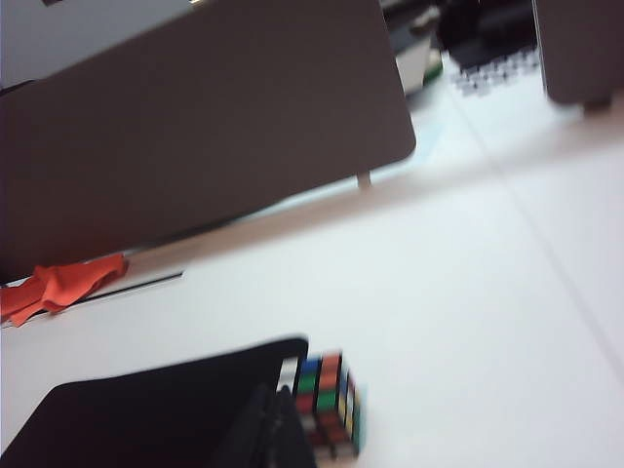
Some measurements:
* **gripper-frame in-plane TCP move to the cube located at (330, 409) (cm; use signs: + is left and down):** (-2, +21)
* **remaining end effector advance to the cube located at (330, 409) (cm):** 15
